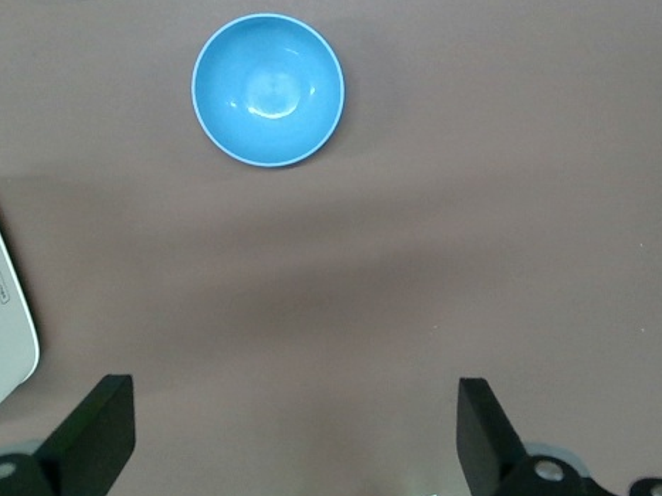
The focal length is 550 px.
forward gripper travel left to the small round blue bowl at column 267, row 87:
37.2 cm.
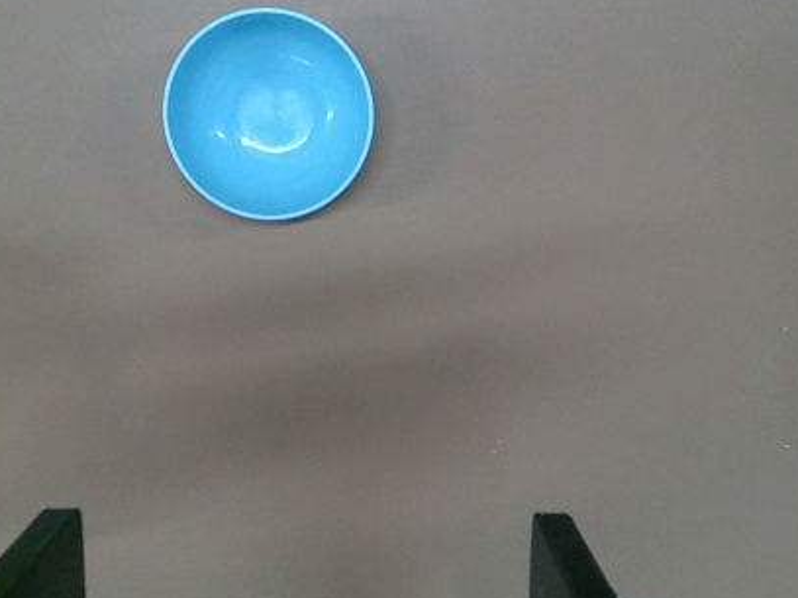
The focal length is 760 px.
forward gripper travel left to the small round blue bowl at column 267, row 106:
37.1 cm.
